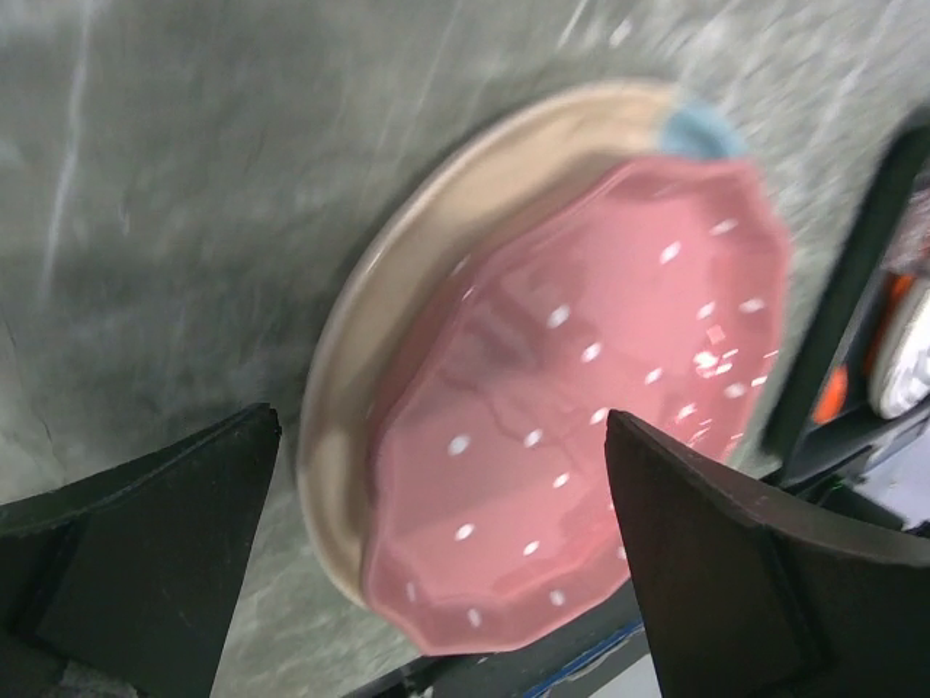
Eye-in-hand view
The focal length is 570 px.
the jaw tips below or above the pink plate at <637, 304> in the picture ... Below
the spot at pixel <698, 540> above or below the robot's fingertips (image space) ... Below
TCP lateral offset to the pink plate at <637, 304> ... Right: 0.067 m
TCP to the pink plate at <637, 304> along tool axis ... 0.061 m
